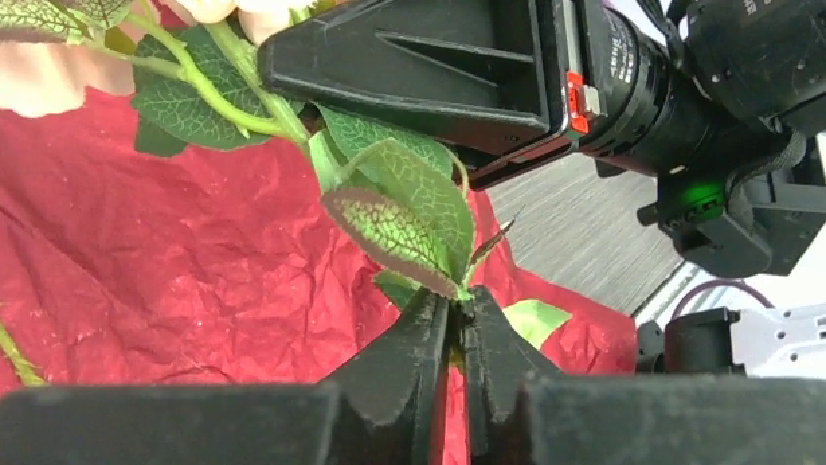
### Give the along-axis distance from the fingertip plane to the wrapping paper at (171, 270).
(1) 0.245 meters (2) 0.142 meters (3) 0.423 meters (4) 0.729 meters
2

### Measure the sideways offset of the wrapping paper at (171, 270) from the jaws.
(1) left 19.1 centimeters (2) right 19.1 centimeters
1

